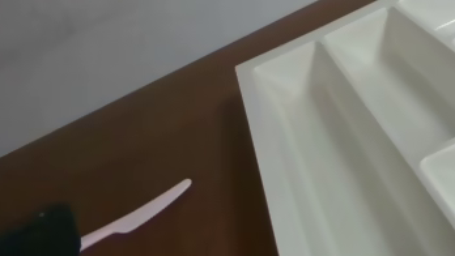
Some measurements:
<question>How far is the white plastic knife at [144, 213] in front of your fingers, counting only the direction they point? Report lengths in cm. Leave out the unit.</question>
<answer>22.2</answer>
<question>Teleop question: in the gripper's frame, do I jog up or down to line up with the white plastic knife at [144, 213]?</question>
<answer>down</answer>
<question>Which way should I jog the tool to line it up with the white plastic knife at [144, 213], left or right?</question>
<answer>left</answer>
